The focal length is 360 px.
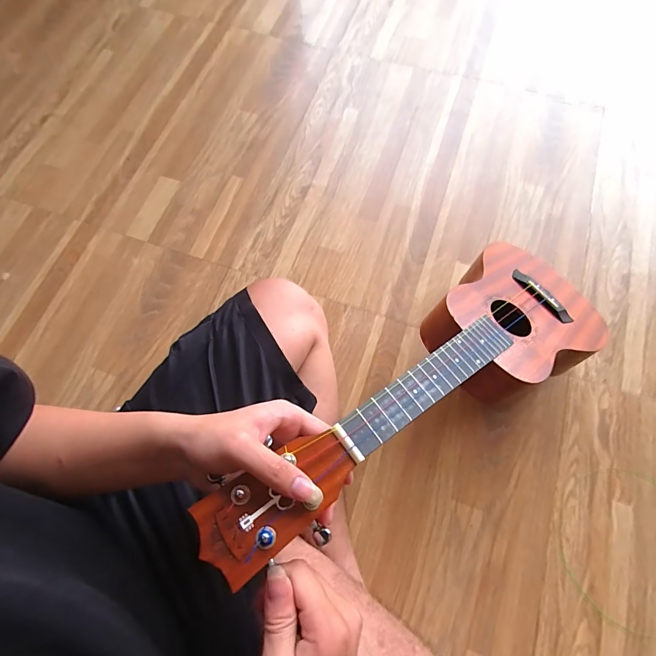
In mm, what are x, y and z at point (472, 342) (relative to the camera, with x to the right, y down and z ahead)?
(162, 16, 407)

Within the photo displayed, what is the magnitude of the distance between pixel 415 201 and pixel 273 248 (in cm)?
28.5

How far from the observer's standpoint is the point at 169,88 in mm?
818

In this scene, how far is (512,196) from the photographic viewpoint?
69.3cm

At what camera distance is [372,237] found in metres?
0.669

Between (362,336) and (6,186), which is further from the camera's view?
(6,186)

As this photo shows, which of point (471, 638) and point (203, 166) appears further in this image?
point (203, 166)

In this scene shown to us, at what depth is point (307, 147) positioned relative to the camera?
0.741 metres

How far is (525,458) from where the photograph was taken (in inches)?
21.16

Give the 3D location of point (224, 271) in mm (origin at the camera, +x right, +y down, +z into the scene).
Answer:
(-187, -102, 658)

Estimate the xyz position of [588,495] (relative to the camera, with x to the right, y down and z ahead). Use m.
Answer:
(0.373, 0.240, 0.523)

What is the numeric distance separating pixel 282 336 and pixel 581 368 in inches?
19.15

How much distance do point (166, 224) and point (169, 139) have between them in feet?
0.701

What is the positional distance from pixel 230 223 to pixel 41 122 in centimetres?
51.8

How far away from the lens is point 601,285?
0.629 m

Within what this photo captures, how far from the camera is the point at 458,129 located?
0.745 m

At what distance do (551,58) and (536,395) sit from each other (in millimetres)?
804

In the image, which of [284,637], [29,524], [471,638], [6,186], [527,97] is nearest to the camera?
[284,637]

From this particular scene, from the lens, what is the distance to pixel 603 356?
0.591 metres

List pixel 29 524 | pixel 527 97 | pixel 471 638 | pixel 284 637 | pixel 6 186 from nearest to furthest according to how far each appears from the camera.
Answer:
pixel 284 637, pixel 29 524, pixel 471 638, pixel 6 186, pixel 527 97

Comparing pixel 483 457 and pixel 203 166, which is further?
pixel 203 166

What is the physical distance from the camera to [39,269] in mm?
658

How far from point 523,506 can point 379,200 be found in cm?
55.7
